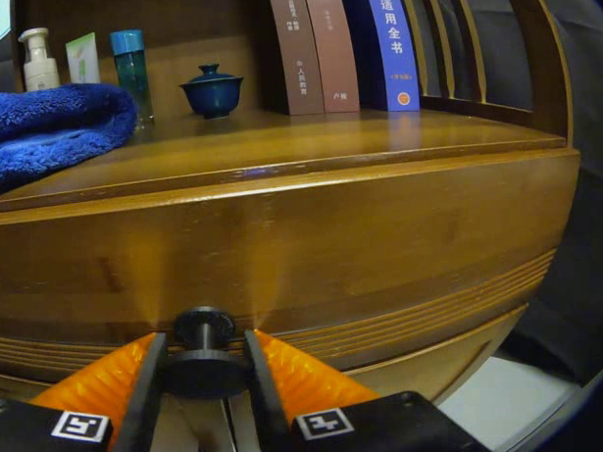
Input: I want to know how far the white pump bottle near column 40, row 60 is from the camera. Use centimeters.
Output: approx. 23.0cm
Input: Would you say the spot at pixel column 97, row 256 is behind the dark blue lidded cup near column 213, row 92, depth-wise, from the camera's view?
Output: no
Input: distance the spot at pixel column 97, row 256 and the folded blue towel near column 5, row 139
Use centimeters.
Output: approx. 10.6cm
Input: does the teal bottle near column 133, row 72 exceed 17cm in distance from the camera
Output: yes
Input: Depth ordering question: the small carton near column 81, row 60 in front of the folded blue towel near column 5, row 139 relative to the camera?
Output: no
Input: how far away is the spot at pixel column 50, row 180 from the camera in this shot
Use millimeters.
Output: approx. 119mm
